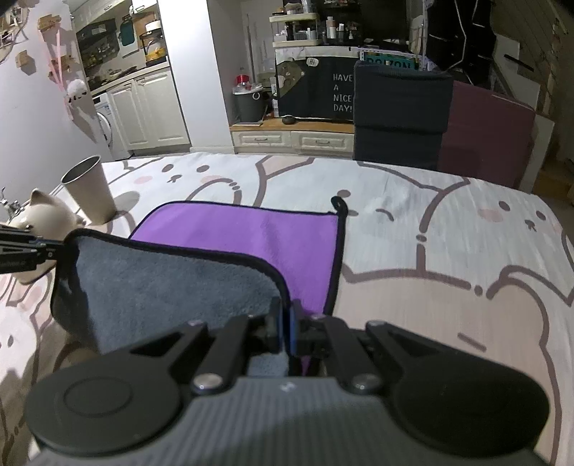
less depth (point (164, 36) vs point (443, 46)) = Point (443, 46).
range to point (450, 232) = 30.2 centimetres.
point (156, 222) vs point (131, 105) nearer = Point (156, 222).
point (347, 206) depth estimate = 35.2 centimetres.
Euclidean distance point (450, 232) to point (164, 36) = 235.7 centimetres.
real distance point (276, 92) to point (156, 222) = 189.1 centimetres.
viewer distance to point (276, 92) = 185.2 centimetres.
